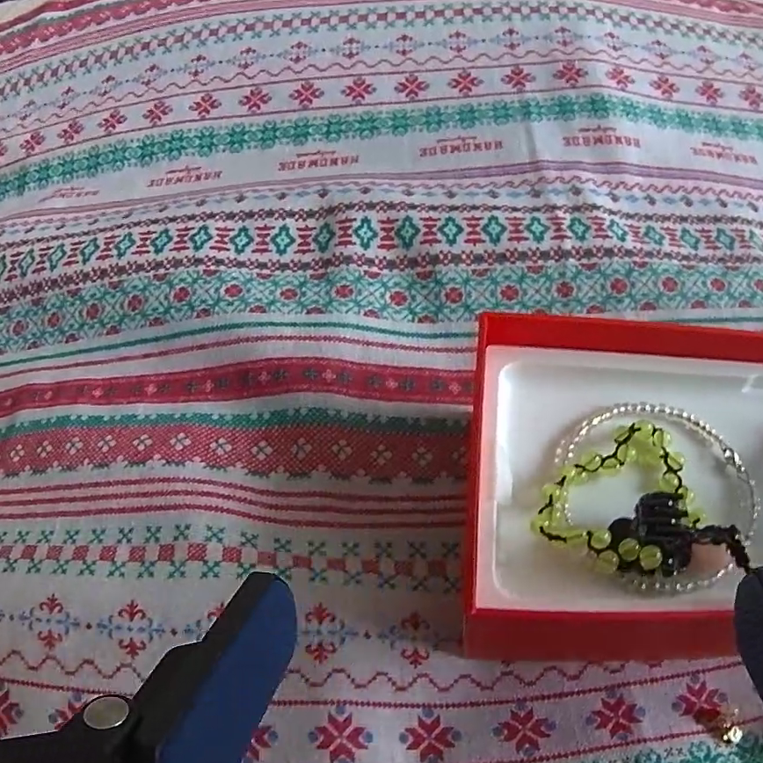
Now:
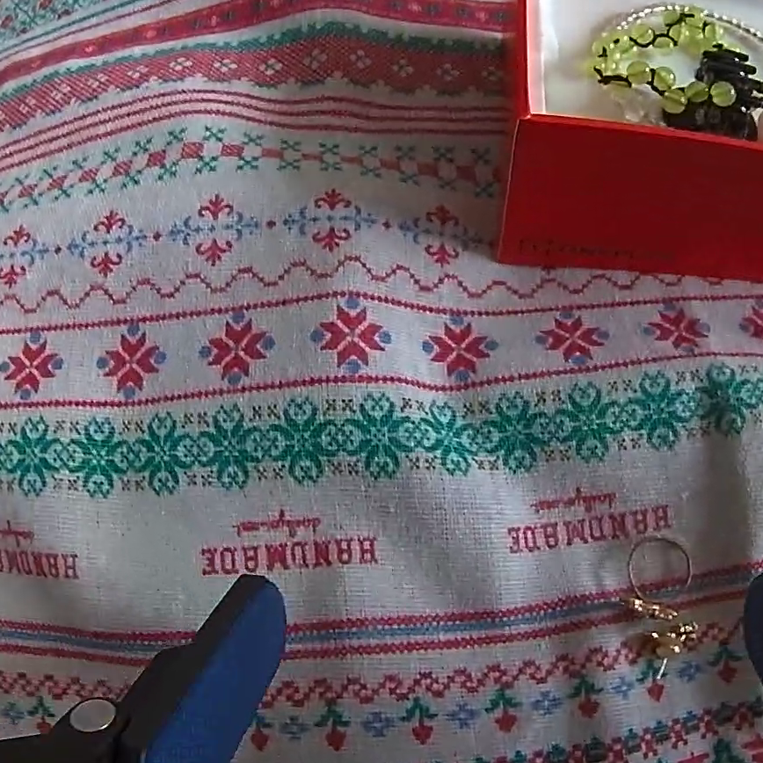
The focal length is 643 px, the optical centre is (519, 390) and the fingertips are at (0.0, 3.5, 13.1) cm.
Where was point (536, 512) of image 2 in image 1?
out of view
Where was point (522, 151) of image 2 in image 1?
[473, 625]
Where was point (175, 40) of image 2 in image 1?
[174, 404]
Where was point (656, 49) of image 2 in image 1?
[604, 471]
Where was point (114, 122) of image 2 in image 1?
[125, 499]
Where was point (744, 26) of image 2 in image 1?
[694, 419]
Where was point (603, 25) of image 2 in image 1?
[558, 439]
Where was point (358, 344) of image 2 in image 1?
[346, 745]
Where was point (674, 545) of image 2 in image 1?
out of view
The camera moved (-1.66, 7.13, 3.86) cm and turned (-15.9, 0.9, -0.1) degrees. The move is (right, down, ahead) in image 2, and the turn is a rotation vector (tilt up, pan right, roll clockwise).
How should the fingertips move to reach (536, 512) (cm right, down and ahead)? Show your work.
Same point in image 1: out of view, so can't triangulate
Depth by eye ~ 16.2 cm
Right of the camera = (x - centre x) * depth / focal length = (536 - 519) * 16.2 / 643 = 0.4 cm
Down from the camera = (y - centre y) * depth / focal length = (512 - 390) * 16.2 / 643 = 3.1 cm
Offset = (right, down, depth) - fingertips = (0.4, 3.1, 16.2) - (0.0, 3.5, 13.1) = (0.4, -0.4, 3.1) cm
Between the fingers? no
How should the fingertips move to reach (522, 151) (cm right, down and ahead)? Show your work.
Same point in image 1: (473, 625)
Lens distortion: too large to triangulate
Depth by eye ~ 13.7 cm
Right of the camera ~ 0.1 cm
Down from the camera ~ -5.4 cm
Offset = (right, down, depth) - fingertips = (0.1, -5.4, 13.7) - (0.0, 3.5, 13.1) = (0.1, -8.9, 0.6) cm
Between the fingers? no
